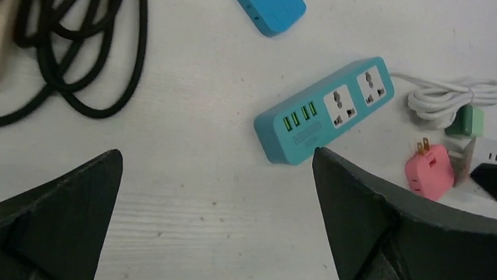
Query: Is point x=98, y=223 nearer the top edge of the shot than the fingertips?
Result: no
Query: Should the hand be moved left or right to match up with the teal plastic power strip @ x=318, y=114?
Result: right
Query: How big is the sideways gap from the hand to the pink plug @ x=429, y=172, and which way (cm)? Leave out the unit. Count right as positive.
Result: 23.9
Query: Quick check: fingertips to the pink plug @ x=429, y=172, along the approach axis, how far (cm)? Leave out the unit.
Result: 10.9
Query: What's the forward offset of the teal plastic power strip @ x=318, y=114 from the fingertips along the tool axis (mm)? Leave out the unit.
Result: 104
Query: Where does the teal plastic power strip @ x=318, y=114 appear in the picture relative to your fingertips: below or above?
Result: above
